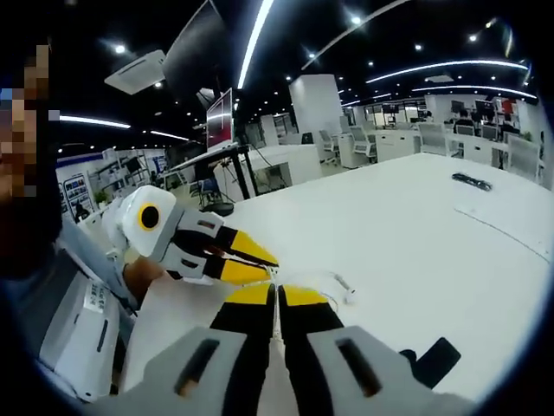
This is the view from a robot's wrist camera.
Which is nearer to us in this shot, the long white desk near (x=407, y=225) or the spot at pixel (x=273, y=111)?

The long white desk near (x=407, y=225).

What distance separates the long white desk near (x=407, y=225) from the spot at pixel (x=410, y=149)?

It's about 2.43 metres.

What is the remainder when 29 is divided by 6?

The remainder is 5.

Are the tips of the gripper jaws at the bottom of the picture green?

No, they are yellow.

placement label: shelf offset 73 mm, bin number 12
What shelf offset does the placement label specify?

73 mm.

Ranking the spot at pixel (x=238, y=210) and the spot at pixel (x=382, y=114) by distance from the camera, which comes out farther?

It's the spot at pixel (x=382, y=114).

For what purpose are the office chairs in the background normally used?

Sitting at a desk.

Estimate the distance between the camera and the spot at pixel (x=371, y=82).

4.29 metres from the camera.

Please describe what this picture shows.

The picture shows a wide-angle view of black, yellow and grey gripper jaws over a white table in a large office with a dark ceiling, with a second gripper nearby.

